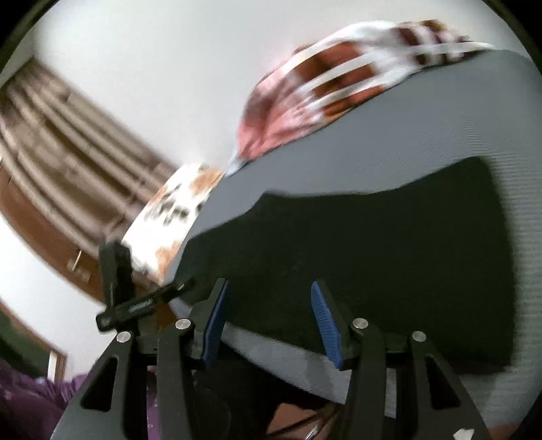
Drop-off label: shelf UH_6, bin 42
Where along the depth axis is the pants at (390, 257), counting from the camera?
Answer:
0.163 metres
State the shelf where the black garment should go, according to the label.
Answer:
Shelf UH_6
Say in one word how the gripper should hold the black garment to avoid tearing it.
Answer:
Gently
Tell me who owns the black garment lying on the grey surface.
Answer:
I can't tell who owns it from the photo.
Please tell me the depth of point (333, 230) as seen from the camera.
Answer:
0.237 metres
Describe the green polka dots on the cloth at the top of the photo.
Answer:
That cloth has no green polka dots; it has reddish, brown and white stripes.
